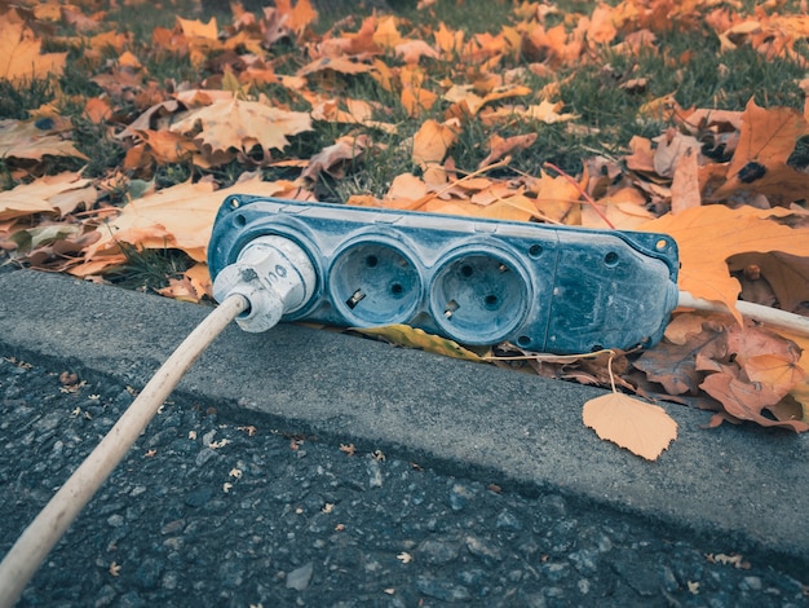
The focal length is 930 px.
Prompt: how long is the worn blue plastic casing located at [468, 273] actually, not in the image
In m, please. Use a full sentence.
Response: At full length, the worn blue plastic casing located at [468, 273] measures close to 0.210 m.

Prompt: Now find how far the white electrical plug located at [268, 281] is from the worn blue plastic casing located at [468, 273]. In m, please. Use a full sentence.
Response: The Euclidean distance from the worn blue plastic casing located at [468, 273] to the white electrical plug located at [268, 281] measures 0.093 m.

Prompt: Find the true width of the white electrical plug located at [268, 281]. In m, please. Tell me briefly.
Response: The white electrical plug located at [268, 281] measures 0.044 m across.

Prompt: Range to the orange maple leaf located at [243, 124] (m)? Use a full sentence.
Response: In this image, the depth of the orange maple leaf located at [243, 124] is roughly 0.594 m.

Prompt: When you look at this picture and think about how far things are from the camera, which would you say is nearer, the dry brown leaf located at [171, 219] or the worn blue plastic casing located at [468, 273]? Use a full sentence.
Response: In this photo, of the dry brown leaf located at [171, 219] and the worn blue plastic casing located at [468, 273], the one closer to the camera is the worn blue plastic casing.

